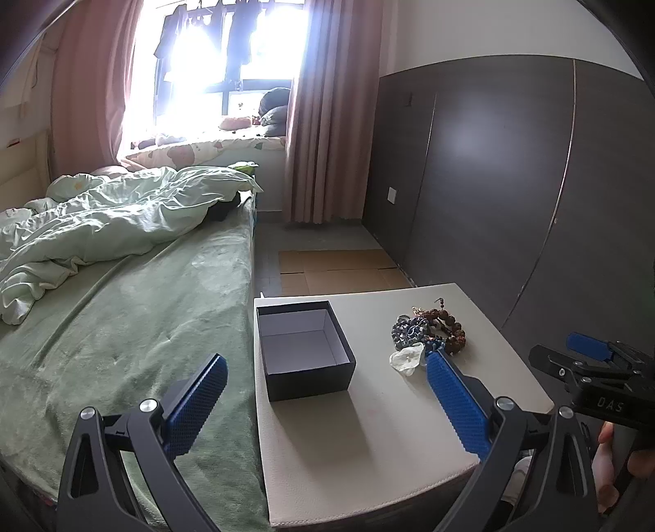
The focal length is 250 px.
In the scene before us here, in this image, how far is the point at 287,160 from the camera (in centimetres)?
149.8

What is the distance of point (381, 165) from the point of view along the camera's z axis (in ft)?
5.03

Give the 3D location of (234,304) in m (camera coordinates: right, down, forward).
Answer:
(-0.167, 0.043, 0.430)

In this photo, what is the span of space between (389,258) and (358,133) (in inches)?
34.36

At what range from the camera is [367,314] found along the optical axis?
1.426ft

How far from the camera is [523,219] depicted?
0.61m

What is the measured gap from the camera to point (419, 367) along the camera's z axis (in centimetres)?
34.3

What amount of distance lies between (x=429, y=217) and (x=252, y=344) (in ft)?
3.46

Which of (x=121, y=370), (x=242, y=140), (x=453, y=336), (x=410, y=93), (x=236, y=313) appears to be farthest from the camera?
(x=242, y=140)

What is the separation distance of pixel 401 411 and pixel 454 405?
0.777 feet

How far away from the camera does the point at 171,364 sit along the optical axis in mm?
294

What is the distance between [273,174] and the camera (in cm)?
162.3

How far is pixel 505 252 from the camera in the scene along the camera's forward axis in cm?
71.0

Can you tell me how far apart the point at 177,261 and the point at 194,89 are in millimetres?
2429

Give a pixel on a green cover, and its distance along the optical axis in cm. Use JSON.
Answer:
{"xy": [123, 327], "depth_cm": 32.5}

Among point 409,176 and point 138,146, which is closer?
point 409,176

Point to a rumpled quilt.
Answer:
[102, 217]

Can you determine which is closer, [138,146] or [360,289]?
[360,289]

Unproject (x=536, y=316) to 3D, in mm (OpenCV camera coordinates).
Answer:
(655, 113, 582)
